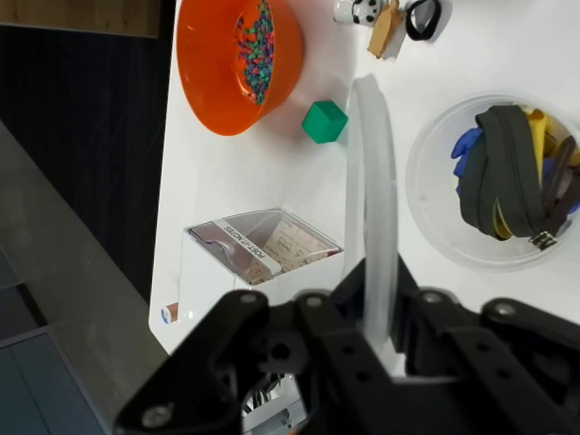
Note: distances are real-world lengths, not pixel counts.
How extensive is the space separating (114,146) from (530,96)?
103.36 inches

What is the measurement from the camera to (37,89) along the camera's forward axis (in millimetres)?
3303

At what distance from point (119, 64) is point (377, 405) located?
2.615m

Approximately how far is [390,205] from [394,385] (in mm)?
63

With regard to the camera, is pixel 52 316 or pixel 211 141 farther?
pixel 52 316

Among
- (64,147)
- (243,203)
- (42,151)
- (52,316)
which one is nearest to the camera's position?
(243,203)

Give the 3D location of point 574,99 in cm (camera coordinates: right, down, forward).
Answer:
(19.2, -7.9, 29.7)

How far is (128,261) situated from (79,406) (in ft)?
4.809

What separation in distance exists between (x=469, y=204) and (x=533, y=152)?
0.176 feet

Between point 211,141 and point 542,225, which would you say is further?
point 211,141

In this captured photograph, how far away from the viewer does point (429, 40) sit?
36.2 cm

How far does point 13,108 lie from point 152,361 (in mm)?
2491

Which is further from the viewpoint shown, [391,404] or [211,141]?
[211,141]

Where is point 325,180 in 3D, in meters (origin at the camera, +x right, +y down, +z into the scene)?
(0.039, -0.039, 0.478)

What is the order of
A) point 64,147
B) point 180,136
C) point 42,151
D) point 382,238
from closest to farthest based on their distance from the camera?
point 382,238 → point 180,136 → point 64,147 → point 42,151

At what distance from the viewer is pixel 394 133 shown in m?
0.402

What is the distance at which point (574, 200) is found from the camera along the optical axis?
27.0cm

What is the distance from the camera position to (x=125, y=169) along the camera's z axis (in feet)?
8.415

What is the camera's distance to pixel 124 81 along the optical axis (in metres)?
2.365

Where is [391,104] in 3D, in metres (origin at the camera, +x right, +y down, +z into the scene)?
(0.092, -0.102, 0.400)

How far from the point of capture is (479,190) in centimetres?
29.3

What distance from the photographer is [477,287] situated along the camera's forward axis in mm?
373

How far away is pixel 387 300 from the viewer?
133mm
